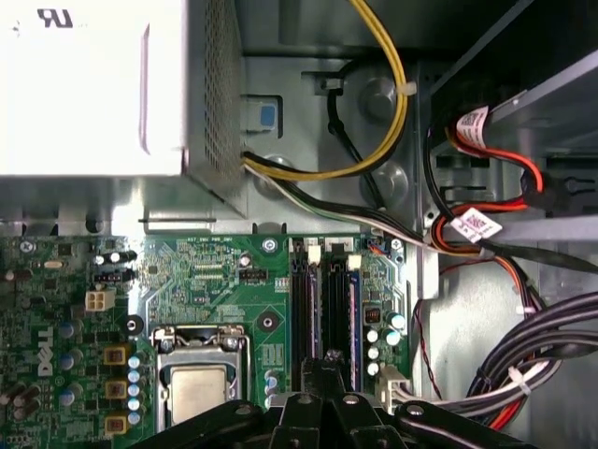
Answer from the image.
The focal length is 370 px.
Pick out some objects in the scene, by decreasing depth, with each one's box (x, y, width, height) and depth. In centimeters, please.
green motherboard: [0, 235, 410, 214]; 20.1 cm
black cable bundle: [467, 292, 131, 105]; 15.9 cm

